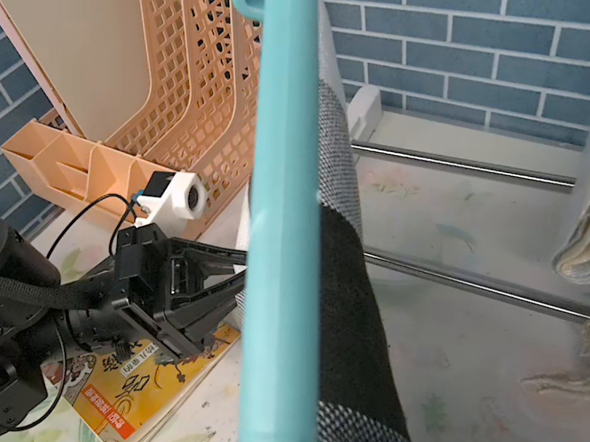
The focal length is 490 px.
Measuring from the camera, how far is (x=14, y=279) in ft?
1.08

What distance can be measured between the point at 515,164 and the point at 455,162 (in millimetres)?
75

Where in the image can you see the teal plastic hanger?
(285, 167)

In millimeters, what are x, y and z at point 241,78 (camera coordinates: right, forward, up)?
(-72, 656, 175)

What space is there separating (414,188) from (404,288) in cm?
14.9

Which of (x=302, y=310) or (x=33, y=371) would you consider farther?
(x=33, y=371)

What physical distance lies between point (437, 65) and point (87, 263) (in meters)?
0.54

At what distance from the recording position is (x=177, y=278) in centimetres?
35.3

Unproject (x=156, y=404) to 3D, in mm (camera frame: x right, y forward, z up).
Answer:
(-137, 467, -169)

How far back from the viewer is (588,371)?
469 mm

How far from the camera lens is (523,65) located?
2.140 feet

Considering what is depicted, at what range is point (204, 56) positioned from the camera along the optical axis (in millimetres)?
709

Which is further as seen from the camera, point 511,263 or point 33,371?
point 511,263

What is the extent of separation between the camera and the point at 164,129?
0.75m

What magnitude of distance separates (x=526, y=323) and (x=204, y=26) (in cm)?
53.5

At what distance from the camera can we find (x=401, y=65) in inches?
29.18

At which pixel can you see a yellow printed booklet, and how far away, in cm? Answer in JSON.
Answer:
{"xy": [148, 385], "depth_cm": 48.6}

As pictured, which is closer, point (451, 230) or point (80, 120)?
point (451, 230)

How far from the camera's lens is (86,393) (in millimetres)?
482
